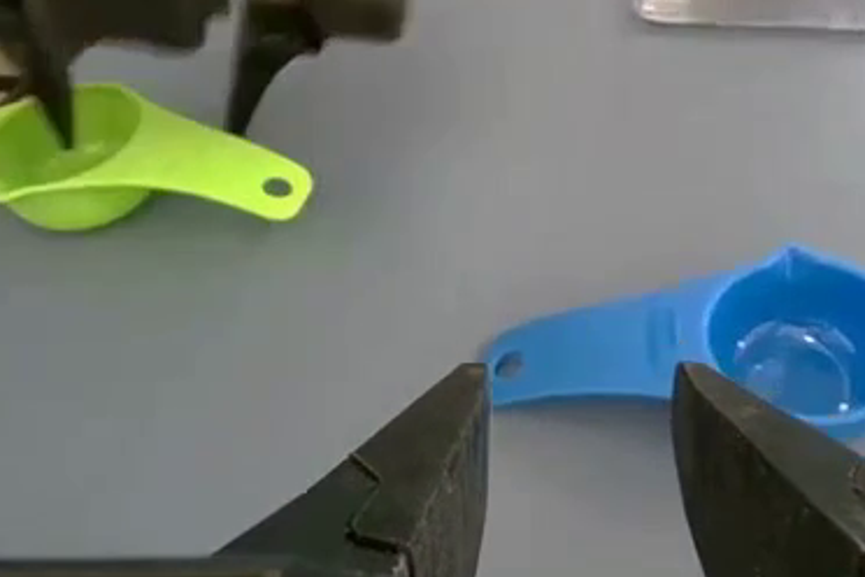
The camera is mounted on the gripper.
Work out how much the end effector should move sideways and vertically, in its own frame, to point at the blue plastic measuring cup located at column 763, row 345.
You'd move 0.069 metres right and 0.050 metres down.
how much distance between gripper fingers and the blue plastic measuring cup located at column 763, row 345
0.155 metres, roughly.
